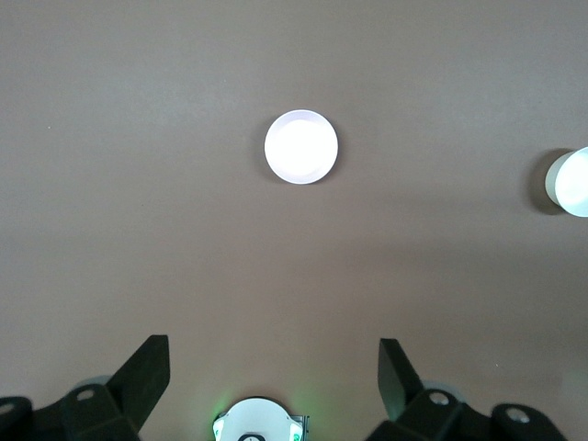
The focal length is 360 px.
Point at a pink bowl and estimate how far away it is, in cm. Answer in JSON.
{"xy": [301, 147], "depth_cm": 62.3}
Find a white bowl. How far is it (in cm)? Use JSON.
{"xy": [572, 180], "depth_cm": 59.1}
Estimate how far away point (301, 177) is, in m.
0.625
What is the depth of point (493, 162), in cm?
62.5
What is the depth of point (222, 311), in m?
0.705
